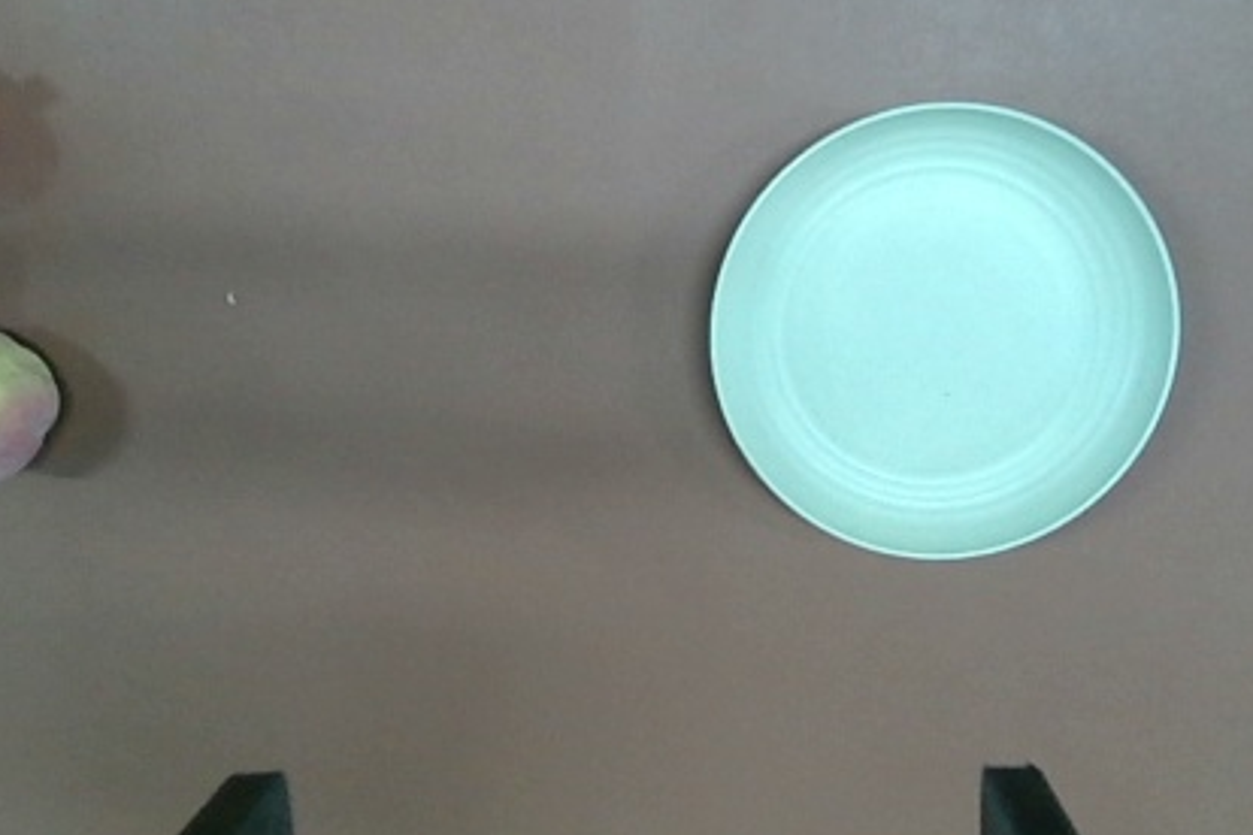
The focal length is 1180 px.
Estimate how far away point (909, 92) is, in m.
0.566
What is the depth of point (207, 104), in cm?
59.4
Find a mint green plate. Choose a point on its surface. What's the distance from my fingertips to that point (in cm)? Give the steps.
Where the fingertips would meet: at (638, 791), depth ≈ 16.4 cm
Mint green plate: at (945, 297), depth ≈ 58.0 cm
Ahead = object depth - fingertip depth = 58.0 - 16.4 = 41.6 cm
Right of the fingertips ≈ 12.5 cm
Down from the fingertips ≈ -9.3 cm
Total distance = sqrt(ahead^2 + right^2 + down^2) = sqrt(41.6^2 + 12.5^2 + (-9.3)^2) = 44.4 cm
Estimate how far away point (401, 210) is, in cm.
59.7
